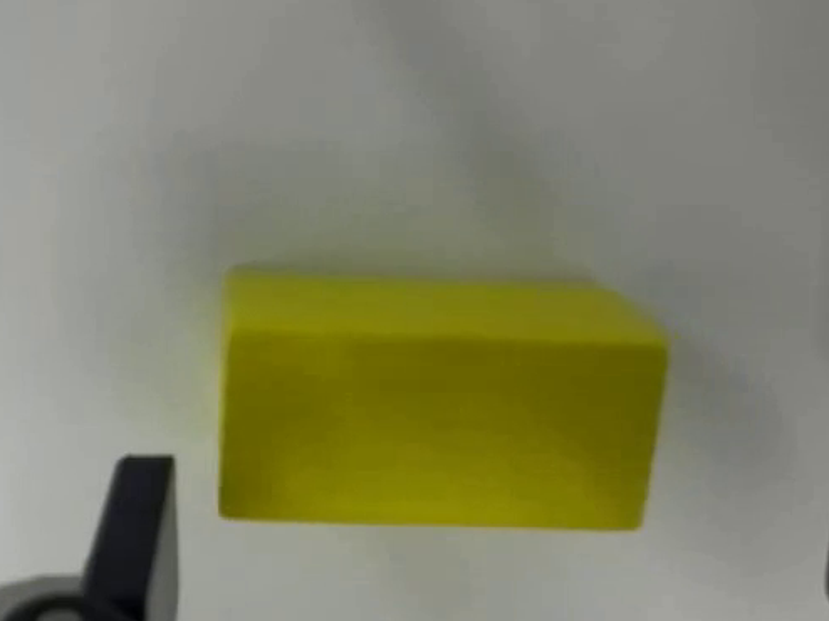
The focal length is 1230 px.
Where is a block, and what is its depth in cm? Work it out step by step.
Position in the image: (435, 425)
Edges: (221, 394), (660, 411)
Size in the image = √((660 − 221)² + (411 − 394)²) = 439 px
Actual size ≈ 5.9 cm
Depth = focal length × actual size / size in the image = 1230 × 5.9 / 439 = 16.5 cm
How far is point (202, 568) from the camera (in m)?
0.201
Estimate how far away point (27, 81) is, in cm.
17.7
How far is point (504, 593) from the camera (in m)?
0.205
